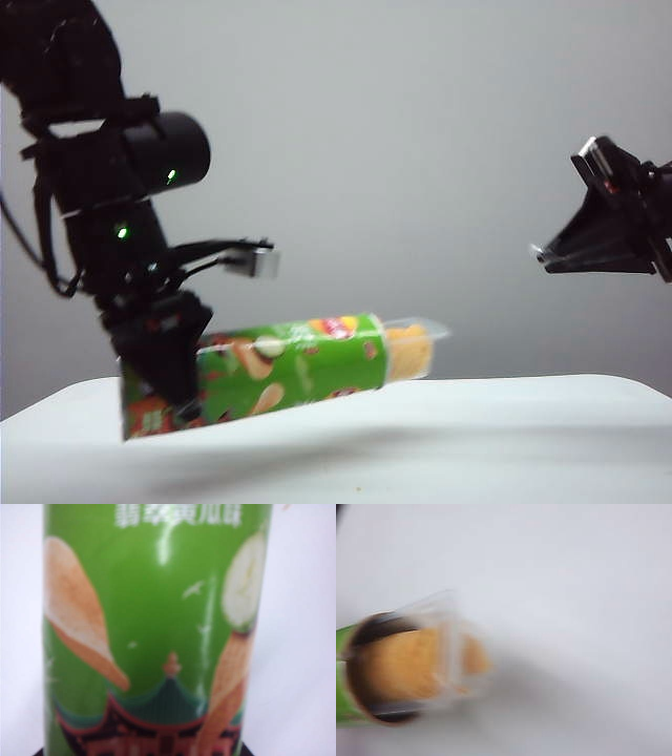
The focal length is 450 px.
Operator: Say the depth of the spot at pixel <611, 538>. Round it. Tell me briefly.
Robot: It's roughly 12 in from the lens.
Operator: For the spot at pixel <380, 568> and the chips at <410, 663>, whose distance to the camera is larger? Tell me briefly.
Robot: The spot at pixel <380, 568> is more distant.
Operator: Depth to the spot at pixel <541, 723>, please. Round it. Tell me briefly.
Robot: The depth is 12 in.
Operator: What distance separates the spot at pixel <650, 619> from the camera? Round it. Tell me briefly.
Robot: It's 11 in away.
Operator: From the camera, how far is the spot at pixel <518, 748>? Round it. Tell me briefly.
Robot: Its depth is about 12 in.
